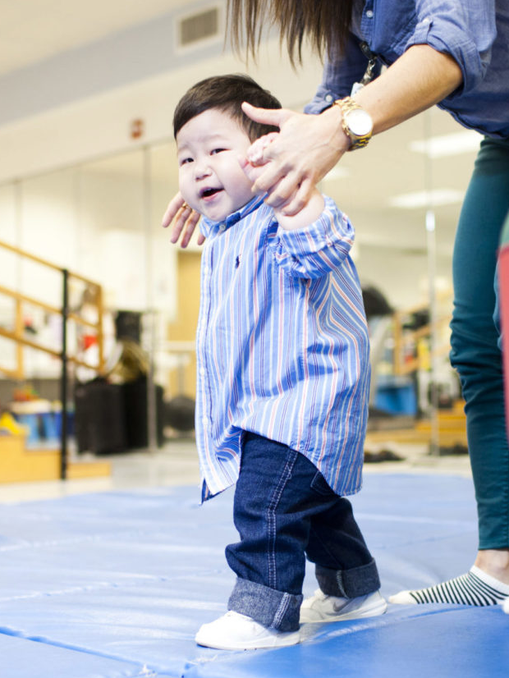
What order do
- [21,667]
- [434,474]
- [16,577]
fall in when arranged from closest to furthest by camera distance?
[21,667], [16,577], [434,474]

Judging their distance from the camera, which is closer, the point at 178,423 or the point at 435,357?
the point at 435,357

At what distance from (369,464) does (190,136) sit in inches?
161

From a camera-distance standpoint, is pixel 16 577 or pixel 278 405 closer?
pixel 278 405

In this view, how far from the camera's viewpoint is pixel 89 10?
5.79m

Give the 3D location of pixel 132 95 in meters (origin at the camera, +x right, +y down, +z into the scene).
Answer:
(-0.88, -1.76, 6.31)

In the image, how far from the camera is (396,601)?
53.1 inches

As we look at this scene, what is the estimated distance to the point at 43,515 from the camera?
8.41 ft

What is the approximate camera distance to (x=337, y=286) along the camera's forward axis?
1.23 m

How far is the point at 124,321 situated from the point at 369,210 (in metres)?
2.15

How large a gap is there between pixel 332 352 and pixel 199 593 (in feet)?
1.74

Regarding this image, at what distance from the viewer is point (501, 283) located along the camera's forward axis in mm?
722

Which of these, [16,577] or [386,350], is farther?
[386,350]

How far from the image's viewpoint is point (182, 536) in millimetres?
2113

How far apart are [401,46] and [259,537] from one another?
71 cm

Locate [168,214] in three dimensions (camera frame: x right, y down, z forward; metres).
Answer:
(-0.14, -0.20, 1.42)

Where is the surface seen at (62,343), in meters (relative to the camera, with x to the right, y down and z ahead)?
(-0.96, 0.02, 4.38)

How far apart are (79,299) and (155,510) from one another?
4.86 meters

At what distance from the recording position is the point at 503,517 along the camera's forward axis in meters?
1.34

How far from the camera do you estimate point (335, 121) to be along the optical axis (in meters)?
0.99

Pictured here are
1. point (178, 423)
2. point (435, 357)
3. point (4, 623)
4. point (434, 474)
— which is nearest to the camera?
point (4, 623)

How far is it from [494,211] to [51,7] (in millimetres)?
5061

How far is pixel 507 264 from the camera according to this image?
70cm
